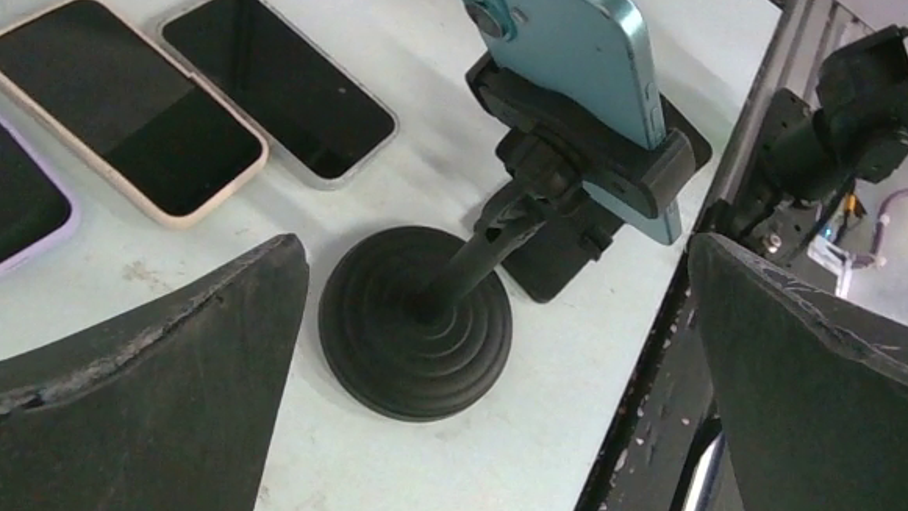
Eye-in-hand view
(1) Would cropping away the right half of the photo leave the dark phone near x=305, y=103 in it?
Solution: Yes
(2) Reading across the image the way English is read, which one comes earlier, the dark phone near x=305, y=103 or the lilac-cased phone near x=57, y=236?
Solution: The lilac-cased phone
